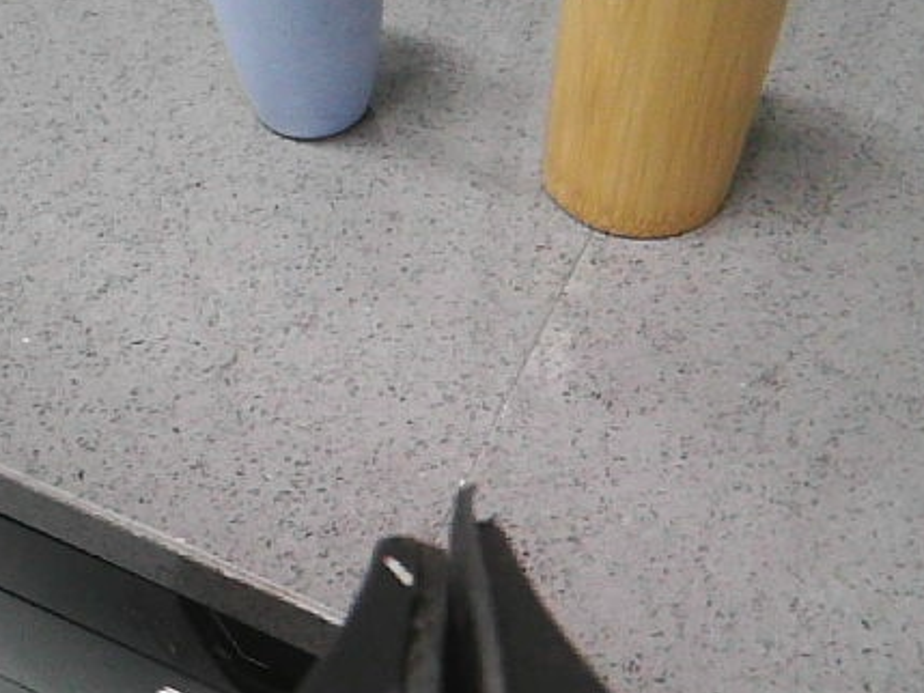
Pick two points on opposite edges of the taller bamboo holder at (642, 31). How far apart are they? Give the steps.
Physical size ≈ 7.5 cm
Opposite edges: (561, 23), (773, 45)
Apparent size = √((773 - 561)² + (45 - 23)²) = 213 px
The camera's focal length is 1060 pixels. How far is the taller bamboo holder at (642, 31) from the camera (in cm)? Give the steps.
Distance from the camera = focal length · physical size / apparent size = 1060 · 7.5 / 213 = 37.3 cm
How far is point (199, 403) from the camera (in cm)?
38.6
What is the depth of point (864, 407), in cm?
38.3
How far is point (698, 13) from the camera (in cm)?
35.4
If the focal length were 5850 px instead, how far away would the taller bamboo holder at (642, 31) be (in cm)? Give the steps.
Distance from the camera = focal length · physical size / apparent size = 5850 · 7.5 / 213 = 206.0 cm
